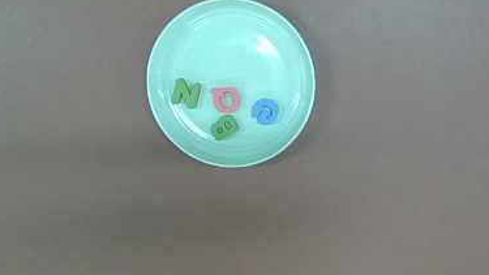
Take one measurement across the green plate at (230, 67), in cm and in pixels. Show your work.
Actual size ≈ 19.7 cm
Edges: (148, 82), (314, 82)
Apparent size = 314 - 148 = 166 px
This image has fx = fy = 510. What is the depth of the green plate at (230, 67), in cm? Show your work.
Depth = focal length × actual size / apparent size = 510 × 19.7 / 166 = 60.5 cm
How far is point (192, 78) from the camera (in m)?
0.61
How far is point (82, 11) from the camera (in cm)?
60.6
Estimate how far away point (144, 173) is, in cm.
64.1
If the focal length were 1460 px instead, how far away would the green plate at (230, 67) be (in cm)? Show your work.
Depth = focal length × actual size / apparent size = 1460 × 19.7 / 166 = 173.3 cm
